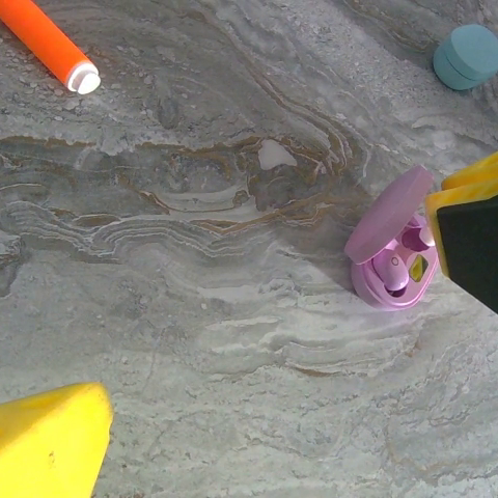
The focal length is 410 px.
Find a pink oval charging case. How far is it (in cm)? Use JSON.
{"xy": [391, 225], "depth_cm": 17.5}
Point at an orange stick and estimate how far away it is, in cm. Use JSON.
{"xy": [59, 54], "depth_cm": 17.1}
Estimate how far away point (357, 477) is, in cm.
18.3
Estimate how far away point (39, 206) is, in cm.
16.2
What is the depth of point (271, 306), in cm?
19.1
